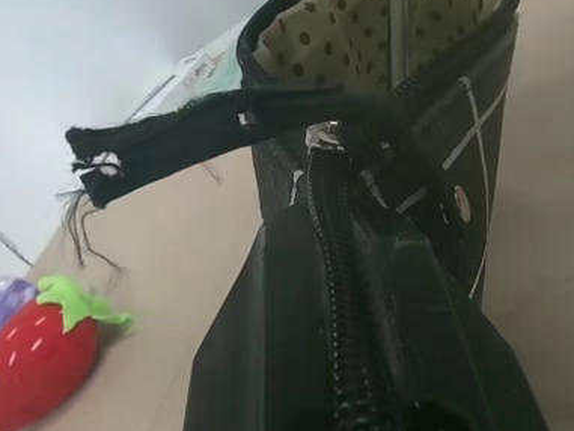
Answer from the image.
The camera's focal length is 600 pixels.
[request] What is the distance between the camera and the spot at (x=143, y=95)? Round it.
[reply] approx. 86 cm
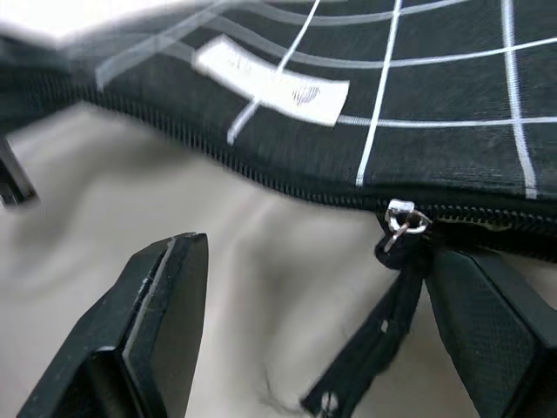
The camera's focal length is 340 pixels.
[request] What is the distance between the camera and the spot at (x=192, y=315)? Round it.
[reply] approx. 8 cm
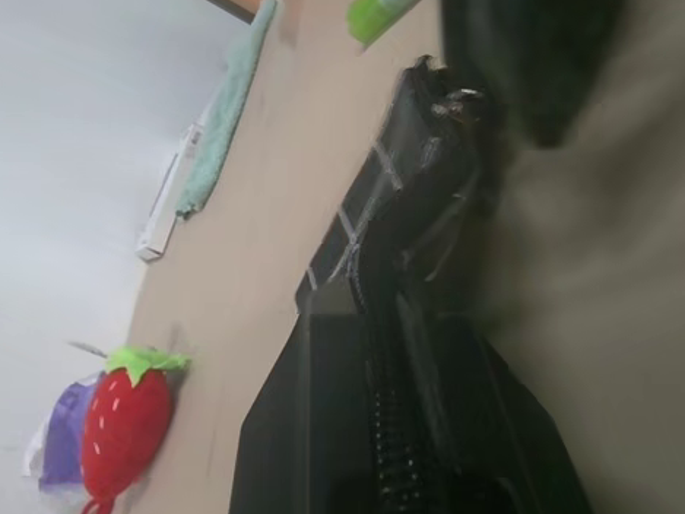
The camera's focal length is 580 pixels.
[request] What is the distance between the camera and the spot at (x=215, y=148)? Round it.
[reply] approx. 64 cm
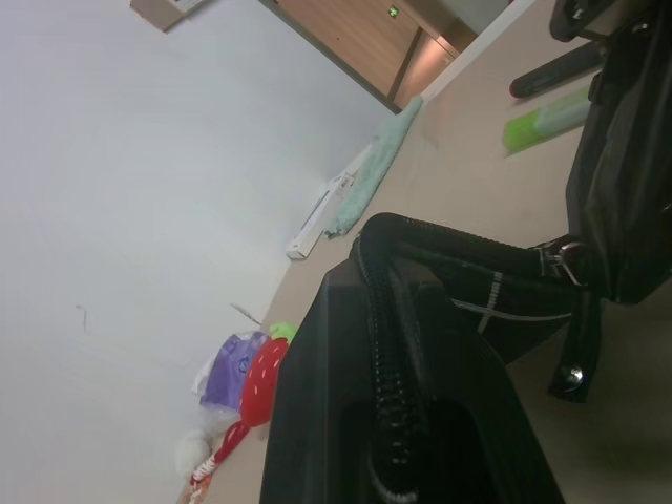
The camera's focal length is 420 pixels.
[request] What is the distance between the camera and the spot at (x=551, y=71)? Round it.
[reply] approx. 35 cm
